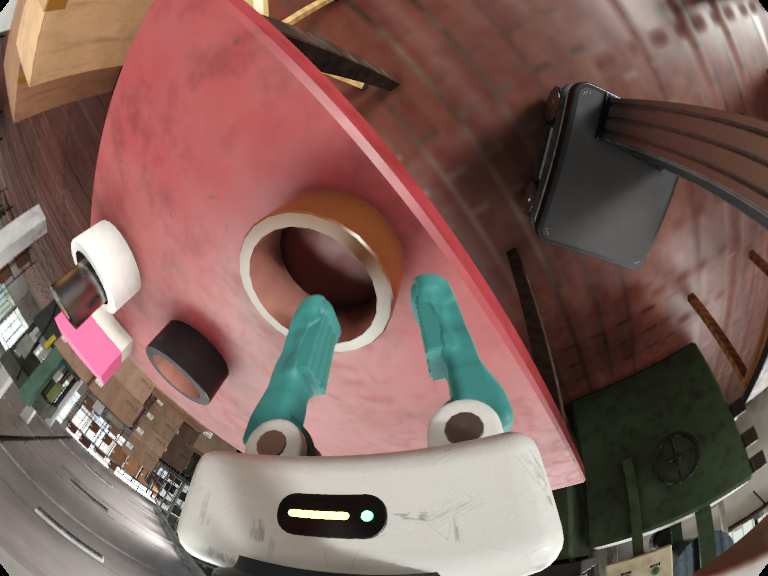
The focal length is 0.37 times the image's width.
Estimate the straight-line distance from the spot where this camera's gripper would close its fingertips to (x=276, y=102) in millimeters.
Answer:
122

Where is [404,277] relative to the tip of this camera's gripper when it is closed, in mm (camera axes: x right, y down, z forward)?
(17, -15, 49)

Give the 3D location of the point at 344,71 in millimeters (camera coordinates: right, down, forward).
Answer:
(-66, -361, 376)

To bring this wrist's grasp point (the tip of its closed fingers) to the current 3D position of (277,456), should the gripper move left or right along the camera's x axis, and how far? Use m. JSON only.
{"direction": "left", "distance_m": 0.017}

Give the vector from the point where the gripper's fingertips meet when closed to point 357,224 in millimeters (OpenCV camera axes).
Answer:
(-8, -38, 6)

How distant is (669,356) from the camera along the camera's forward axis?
3.292ft

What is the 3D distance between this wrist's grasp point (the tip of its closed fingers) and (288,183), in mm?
91

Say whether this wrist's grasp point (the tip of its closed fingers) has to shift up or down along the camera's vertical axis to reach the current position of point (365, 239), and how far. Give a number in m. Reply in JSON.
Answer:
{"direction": "up", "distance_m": 0.030}

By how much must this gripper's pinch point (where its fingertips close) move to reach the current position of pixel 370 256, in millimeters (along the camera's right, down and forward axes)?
(-2, -23, 4)

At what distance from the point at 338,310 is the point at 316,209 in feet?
0.29

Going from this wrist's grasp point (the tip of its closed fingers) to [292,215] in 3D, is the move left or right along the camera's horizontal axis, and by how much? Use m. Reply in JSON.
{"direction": "left", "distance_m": 0.037}

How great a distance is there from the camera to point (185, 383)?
0.30 m

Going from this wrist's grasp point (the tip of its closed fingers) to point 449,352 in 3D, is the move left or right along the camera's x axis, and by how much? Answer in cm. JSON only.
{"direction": "right", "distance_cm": 2.4}

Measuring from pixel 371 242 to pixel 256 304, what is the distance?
87mm

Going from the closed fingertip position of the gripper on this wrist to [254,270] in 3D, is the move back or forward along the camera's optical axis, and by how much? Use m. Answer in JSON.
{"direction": "forward", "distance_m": 0.032}

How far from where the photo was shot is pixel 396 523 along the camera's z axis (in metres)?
0.03

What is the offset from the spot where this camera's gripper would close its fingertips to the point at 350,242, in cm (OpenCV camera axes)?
(-1.0, -2.9, 0.2)

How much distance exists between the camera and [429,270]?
16.5cm

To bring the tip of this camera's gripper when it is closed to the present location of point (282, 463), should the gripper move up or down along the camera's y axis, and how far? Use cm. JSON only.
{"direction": "down", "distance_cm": 2.5}

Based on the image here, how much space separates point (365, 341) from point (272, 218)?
83 mm
